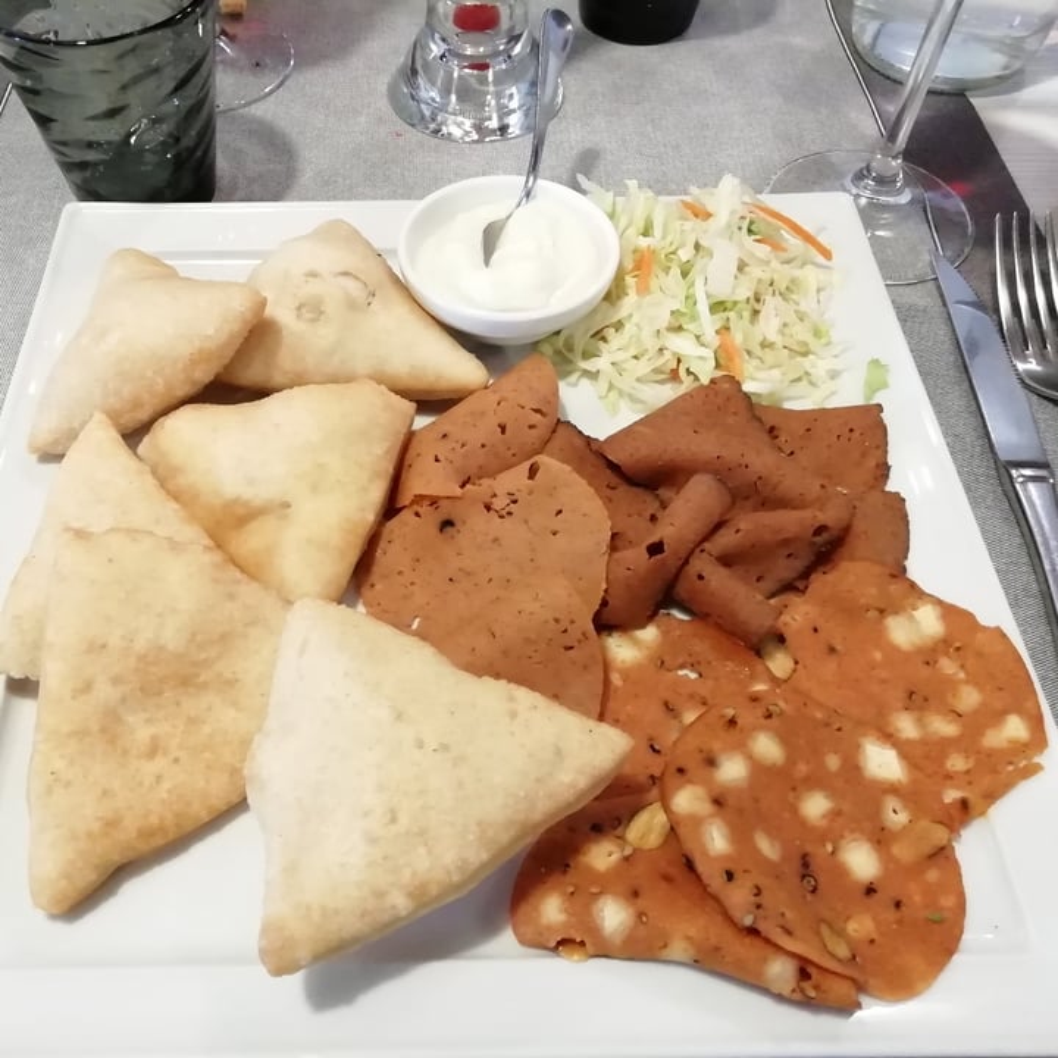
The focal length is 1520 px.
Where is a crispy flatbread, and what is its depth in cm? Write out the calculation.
Location: (397, 782)
Endpoints: (265, 853), (553, 703)
Size in the image = √((553 − 265)² + (853 − 703)²) = 325 px
True size ≈ 8.7 cm
Depth = focal length × true size / size in the image = 1520 × 8.7 / 325 = 40.7 cm
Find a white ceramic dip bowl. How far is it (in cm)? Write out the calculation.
Location: (520, 268)
Endpoints: (397, 256), (617, 262)
Size in the image = √((617 − 397)² + (262 − 256)²) = 220 px
True size ≈ 7.7 cm
Depth = focal length × true size / size in the image = 1520 × 7.7 / 220 = 53.2 cm
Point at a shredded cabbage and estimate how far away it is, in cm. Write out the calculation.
Location: (703, 303)
Endpoints: (550, 335), (826, 306)
Size in the image = √((826 − 550)² + (335 − 306)²) = 278 px
True size ≈ 9.9 cm
Depth = focal length × true size / size in the image = 1520 × 9.9 / 278 = 54.1 cm
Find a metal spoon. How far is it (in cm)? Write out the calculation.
Location: (544, 113)
Endpoints: (485, 266), (565, 13)
Size in the image = √((565 − 485)² + (266 − 13)²) = 265 px
True size ≈ 10.2 cm
Depth = focal length × true size / size in the image = 1520 × 10.2 / 265 = 58.5 cm
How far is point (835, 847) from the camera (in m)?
0.42
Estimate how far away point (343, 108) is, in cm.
66.6
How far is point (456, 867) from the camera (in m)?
0.40
